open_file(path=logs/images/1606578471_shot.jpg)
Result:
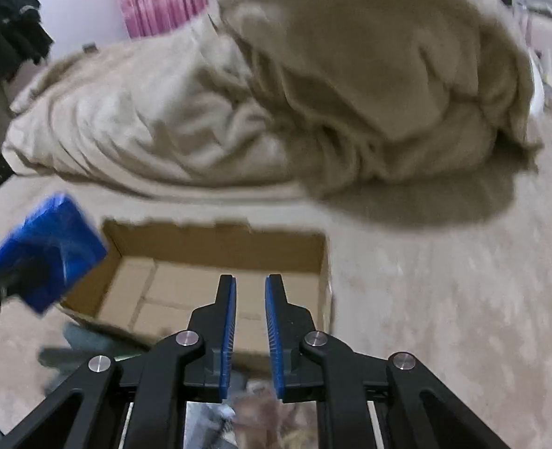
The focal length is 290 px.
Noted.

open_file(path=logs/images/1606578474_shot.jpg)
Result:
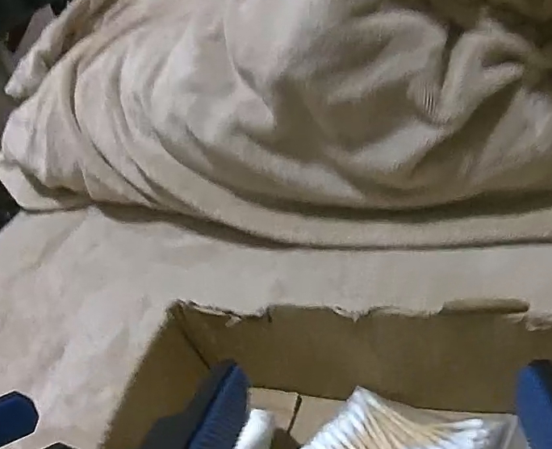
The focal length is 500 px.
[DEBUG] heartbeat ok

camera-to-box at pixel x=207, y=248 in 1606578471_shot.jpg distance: 12.0 in
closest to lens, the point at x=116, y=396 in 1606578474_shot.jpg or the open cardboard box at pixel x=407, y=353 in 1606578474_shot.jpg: The open cardboard box at pixel x=407, y=353 in 1606578474_shot.jpg
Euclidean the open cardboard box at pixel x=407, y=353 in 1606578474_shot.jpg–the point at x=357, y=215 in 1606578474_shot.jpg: 6.3 in
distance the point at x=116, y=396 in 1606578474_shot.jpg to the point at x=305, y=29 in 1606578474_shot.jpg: 11.0 in
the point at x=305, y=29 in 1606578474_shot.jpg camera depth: 11.5 in
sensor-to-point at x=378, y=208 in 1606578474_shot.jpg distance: 13.3 in
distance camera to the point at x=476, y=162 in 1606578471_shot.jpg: 16.3 in
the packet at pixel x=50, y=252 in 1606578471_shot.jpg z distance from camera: 5.5 in
